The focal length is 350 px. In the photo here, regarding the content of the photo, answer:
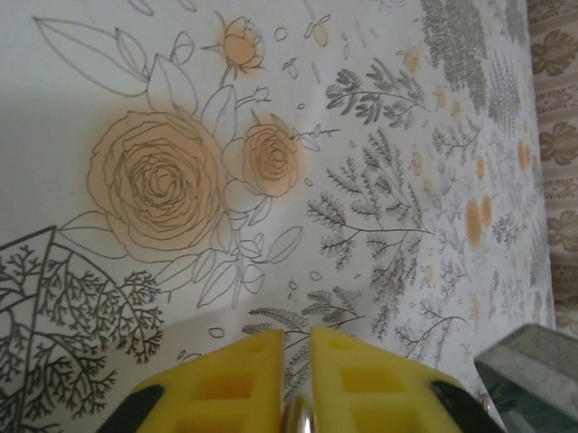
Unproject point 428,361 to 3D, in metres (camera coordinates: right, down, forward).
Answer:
(0.082, 0.087, 0.210)

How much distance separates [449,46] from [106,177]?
273mm

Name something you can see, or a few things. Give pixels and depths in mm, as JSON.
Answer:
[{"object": "flowered table", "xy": [135, 71], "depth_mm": 92}]

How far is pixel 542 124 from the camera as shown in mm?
568

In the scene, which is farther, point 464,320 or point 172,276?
point 464,320

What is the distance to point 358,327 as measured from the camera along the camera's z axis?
159 mm

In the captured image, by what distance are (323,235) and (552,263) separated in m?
0.616

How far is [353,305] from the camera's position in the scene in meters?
0.157

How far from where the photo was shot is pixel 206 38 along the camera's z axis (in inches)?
4.26

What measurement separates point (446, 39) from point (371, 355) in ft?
0.885

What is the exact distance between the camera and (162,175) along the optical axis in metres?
0.096

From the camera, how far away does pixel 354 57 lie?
168 millimetres

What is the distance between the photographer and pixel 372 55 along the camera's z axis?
18.1 cm

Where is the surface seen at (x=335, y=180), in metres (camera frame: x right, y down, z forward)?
(0.019, -0.016, 0.152)

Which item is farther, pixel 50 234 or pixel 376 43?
pixel 376 43

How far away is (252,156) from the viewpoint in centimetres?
11.9

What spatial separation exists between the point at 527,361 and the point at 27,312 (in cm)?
12.4

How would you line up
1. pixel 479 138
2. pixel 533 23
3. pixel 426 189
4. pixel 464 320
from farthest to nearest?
1. pixel 533 23
2. pixel 479 138
3. pixel 464 320
4. pixel 426 189
